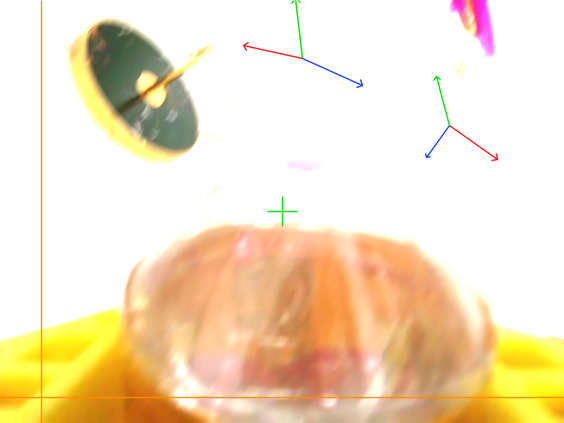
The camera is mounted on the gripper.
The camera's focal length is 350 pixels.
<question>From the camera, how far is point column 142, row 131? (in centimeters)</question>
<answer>34.1 cm from the camera.</answer>
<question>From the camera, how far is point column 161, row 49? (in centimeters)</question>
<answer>Roughly 45.1 cm.</answer>
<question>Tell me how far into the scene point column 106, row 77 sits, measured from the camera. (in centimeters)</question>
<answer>Estimated at 32.2 cm.</answer>
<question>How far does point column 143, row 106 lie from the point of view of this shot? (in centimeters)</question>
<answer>Depth: 35.5 cm.</answer>
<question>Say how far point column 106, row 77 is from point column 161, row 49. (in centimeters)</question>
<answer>Looks like 15.5 cm.</answer>
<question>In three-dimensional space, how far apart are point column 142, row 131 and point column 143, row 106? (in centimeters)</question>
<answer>About 3.2 cm apart.</answer>
